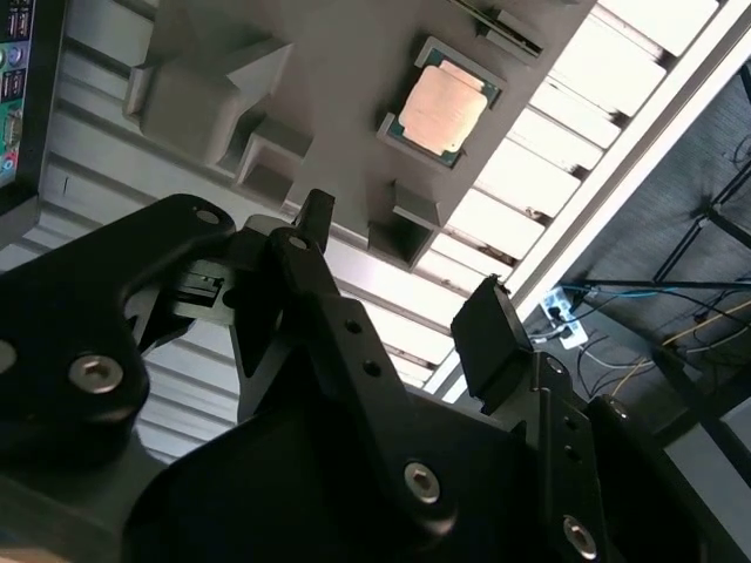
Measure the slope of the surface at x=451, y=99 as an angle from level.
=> Roughly 5 deg.
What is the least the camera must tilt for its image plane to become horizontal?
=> Roughly 33 deg.
